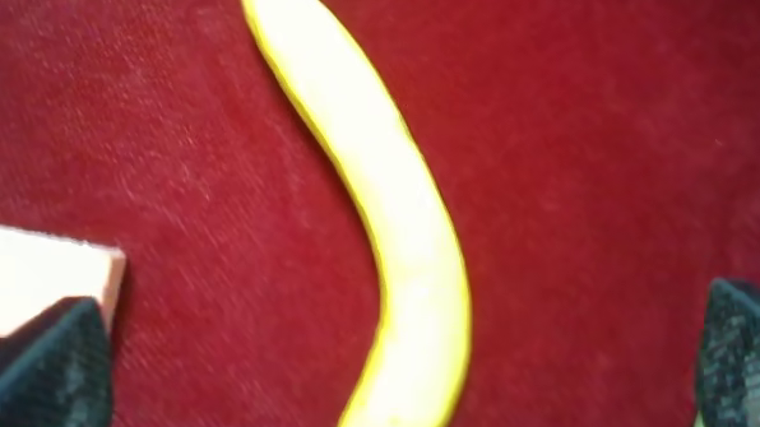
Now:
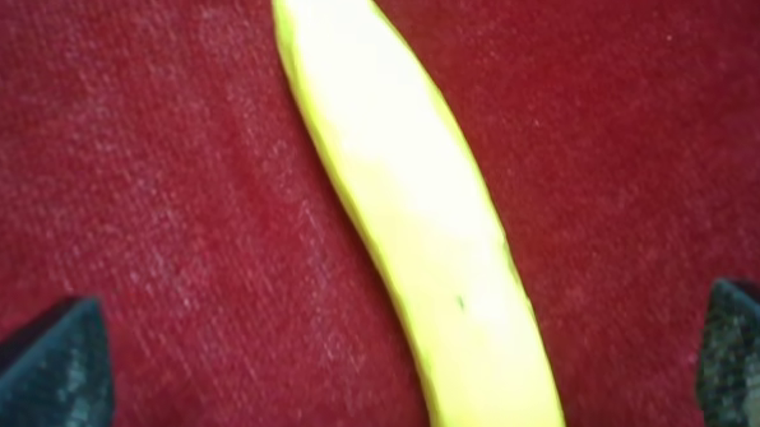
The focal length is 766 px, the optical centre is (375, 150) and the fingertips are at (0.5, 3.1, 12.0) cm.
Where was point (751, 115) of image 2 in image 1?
[570, 40]
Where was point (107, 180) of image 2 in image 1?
[148, 122]
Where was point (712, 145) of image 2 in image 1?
[545, 63]
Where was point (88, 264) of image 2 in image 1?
[141, 177]
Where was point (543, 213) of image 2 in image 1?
[437, 118]
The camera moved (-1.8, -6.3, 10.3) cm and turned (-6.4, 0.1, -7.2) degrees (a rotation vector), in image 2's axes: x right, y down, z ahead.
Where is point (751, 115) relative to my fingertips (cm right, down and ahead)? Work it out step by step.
Same point in image 1: (570, 40)
Lens distortion: small
Without the rotation = (570, 40) rotated by (6.4, -0.1, 7.2) degrees = (591, -23)
Disparity in x = 591 - 751 = -160 px
Pixels from centre = 591 - 375 = 216 px
Depth = (focal length · move right - pixels from centre · move ahead) / disparity = (766 · (-1.8) - 216 · 10.3) / (-160) = (-1378.8 - 2224.8) / (-160) = -3603.6 / (-160) = 22.5 cm
Right of the camera = (x - centre x) · depth / focal length = (751 - 375) · 22.5 / 766 = 11.0 cm
Down from the camera = (y - centre y) · depth / focal length = (115 - 150) · 22.5 / 766 = -1.0 cm
From the fingertips = (right, down, depth) - fingertips = (11.0, -1.0, 22.5) - (0.5, 3.1, 12.0) = (10.5, -4.1, 10.5) cm
Between the fingers? no
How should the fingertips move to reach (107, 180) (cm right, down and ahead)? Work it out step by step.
Same point in image 1: (148, 122)
Lens distortion: small
Without the rotation = (148, 122) rotated by (6.4, -0.1, 7.2) degrees = (154, 7)
Disparity in y = 7 - 180 = -173 px
Pixels from centre = 7 - 150 = -143 px
Depth = (focal length · move down - pixels from centre · move ahead) / disparity = (766 · (-6.3) - (-143) · 10.3) / (-173) = (-4825.8 - (-1472.9)) / (-173) = -3352.9 / (-173) = 19.4 cm
Right of the camera = (x - centre x) · depth / focal length = (107 - 375) · 19.4 / 766 = -6.8 cm
Down from the camera = (y - centre y) · depth / focal length = (180 - 150) · 19.4 / 766 = 0.8 cm
From the fingertips = (right, down, depth) - fingertips = (-6.8, 0.8, 19.4) - (0.5, 3.1, 12.0) = (-7.3, -2.3, 7.4) cm
Between the fingers? no
